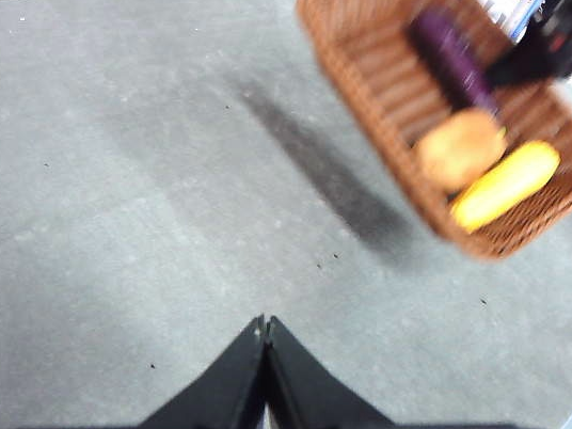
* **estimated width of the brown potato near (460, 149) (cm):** 6.1
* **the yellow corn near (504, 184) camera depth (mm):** 423
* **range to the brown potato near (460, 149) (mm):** 432
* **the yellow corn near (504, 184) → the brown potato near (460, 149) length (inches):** 1.9
